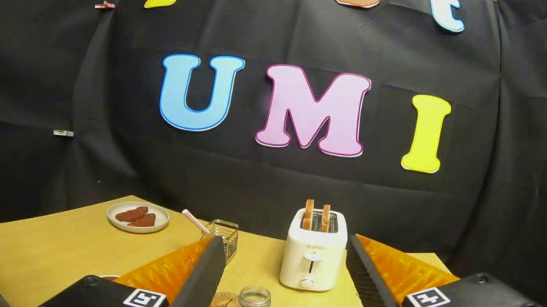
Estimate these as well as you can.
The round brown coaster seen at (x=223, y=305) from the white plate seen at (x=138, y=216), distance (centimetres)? 48.8 cm
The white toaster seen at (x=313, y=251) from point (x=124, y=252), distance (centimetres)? 46.2 cm
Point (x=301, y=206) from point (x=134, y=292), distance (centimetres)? 74.0 cm
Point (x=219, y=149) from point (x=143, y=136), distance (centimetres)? 34.4 cm
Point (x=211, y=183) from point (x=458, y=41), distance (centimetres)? 108.4 cm
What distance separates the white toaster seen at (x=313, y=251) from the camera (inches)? 17.8 in
